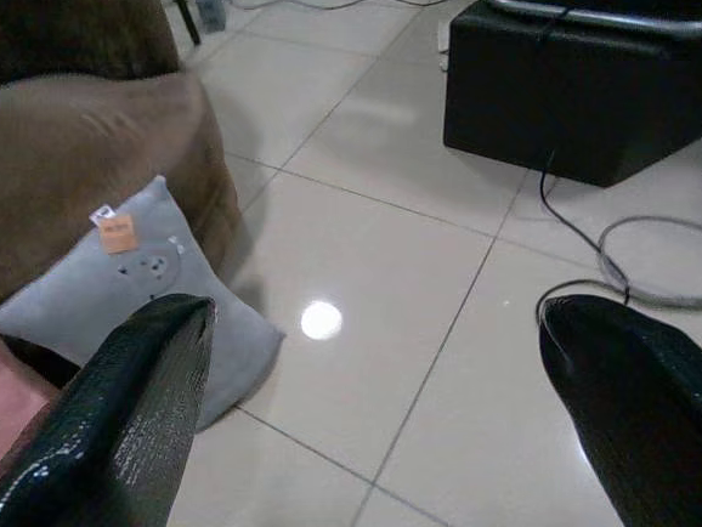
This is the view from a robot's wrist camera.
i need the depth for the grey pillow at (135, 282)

0.653 m

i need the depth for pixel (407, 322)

0.953 m

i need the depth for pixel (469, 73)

1.077 m

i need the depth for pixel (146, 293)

0.664 m

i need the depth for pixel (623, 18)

0.887 m

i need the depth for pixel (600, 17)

0.901 m

